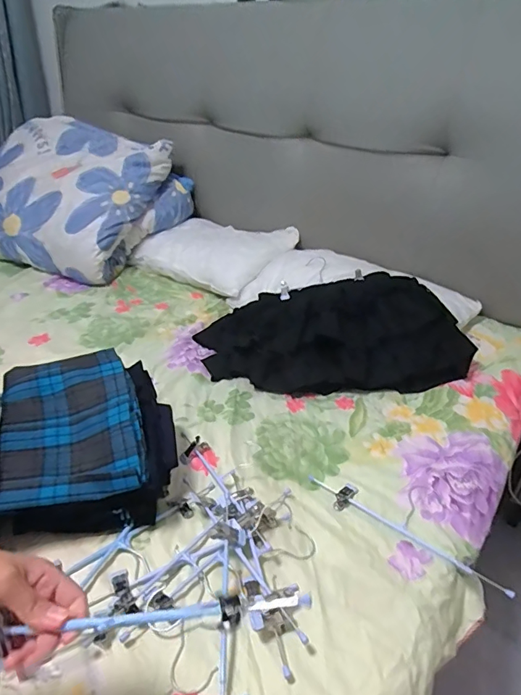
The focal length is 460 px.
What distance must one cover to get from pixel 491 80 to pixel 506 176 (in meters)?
0.190

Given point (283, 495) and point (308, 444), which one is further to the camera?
point (308, 444)

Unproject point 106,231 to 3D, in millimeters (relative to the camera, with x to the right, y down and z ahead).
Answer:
(-412, -311, 1231)

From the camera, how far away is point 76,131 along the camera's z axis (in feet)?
4.472

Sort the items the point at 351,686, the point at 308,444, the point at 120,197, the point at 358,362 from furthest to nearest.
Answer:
the point at 120,197 > the point at 358,362 > the point at 308,444 > the point at 351,686

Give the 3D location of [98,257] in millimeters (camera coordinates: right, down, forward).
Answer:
(-428, -237, 1216)

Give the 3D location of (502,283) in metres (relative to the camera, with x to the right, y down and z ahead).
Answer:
(0.552, -0.146, 1.052)

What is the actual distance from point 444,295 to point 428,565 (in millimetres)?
629

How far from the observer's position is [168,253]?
1295 mm

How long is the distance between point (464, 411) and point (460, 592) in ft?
1.112

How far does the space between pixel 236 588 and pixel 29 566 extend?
0.964 ft

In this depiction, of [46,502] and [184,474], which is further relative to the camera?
[184,474]

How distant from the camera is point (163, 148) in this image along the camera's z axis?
129.3cm

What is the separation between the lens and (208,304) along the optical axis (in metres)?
1.186

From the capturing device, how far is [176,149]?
51.69 inches

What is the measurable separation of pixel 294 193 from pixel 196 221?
0.315 m

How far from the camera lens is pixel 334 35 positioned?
4.045 feet

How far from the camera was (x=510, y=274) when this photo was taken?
1.038m

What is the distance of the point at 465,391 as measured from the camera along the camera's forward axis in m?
0.894

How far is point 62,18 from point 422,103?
1258mm

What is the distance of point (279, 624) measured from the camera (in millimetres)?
541

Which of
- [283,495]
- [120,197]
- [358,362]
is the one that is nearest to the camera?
[283,495]

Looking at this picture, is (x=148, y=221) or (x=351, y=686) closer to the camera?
(x=351, y=686)
